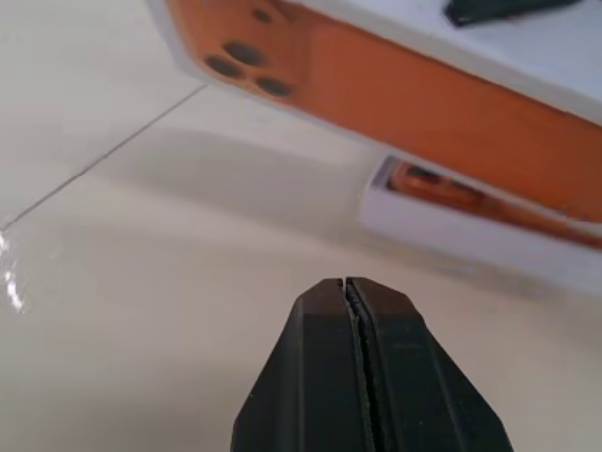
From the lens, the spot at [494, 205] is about 20.4 centimeters away.
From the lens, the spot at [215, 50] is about 17.7 centimeters away.
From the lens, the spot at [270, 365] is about 7.3 centimeters away.
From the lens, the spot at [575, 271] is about 19.4 centimeters away.
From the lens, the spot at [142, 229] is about 21.0 centimeters away.
